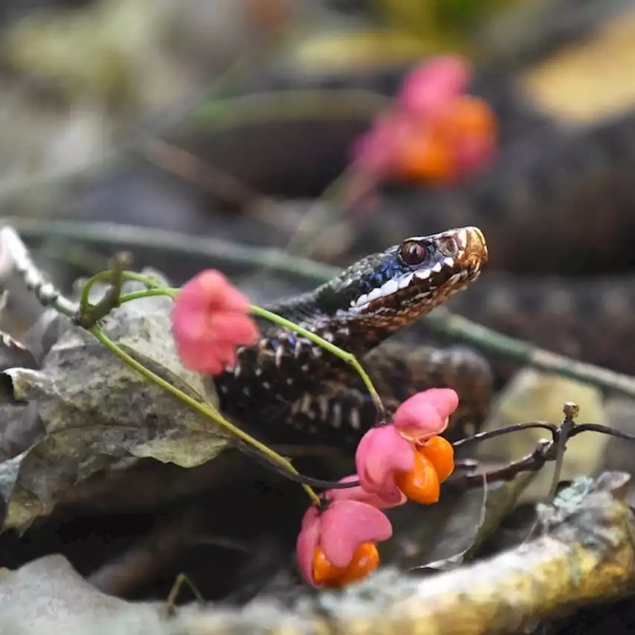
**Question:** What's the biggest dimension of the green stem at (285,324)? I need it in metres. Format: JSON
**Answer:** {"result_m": 0.035}

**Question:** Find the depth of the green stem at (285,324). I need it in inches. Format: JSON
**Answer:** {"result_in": 7.6}

